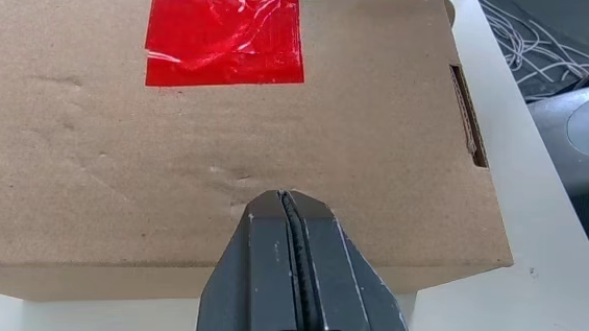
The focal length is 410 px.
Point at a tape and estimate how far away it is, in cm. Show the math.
Position in the image: (222, 34)
Edge pixels: (147, 33), (299, 33)
Size in pixels = 299 - 147 = 152 px
Physical size: about 4.7 cm
Depth = focal length * physical size / size in pixels = 410 * 4.7 / 152 = 12.7 cm
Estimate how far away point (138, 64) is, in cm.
12.2
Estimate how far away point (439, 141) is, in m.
0.117
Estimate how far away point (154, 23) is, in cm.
12.4
